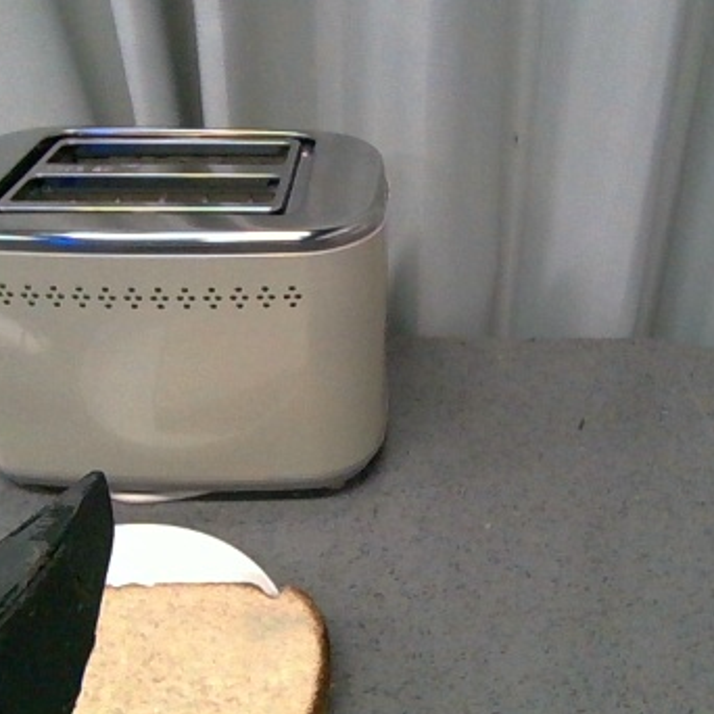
Question: Pulling the toaster to centre it in the picture: is the trailing edge its left or right side?
Answer: left

Question: Coming at the toaster from the side nearest the gripper: is that from the right or left in the image?
Answer: right

